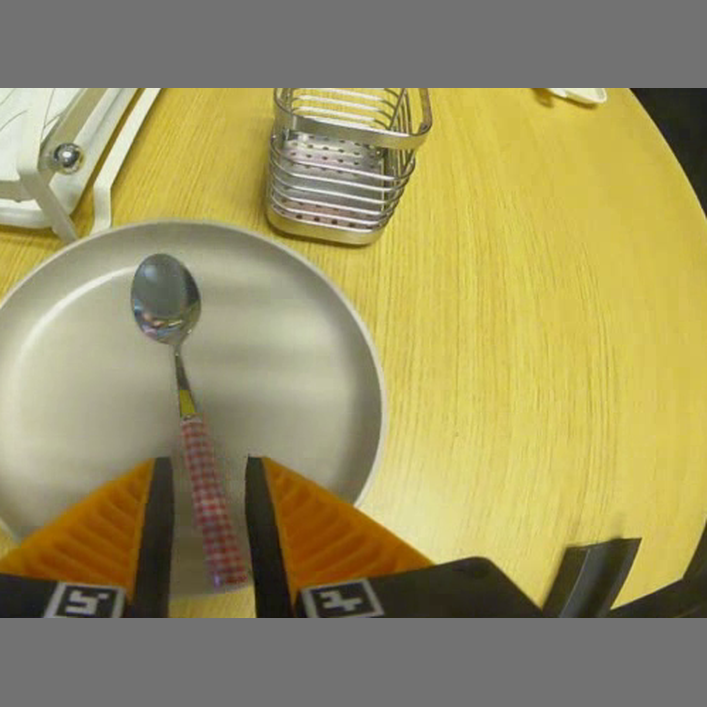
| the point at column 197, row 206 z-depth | 25 centimetres |
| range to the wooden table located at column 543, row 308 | 26 centimetres |
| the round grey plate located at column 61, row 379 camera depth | 19 centimetres |
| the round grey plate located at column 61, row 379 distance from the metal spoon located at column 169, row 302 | 7 centimetres |
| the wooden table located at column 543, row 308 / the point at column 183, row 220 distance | 21 centimetres |
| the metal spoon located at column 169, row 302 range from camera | 20 centimetres |
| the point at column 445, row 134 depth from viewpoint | 31 centimetres |
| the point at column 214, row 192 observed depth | 26 centimetres |
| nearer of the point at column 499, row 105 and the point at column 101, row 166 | the point at column 101, row 166 |
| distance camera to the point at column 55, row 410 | 18 centimetres |
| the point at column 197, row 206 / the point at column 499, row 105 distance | 29 centimetres |
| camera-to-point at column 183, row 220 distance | 20 centimetres |
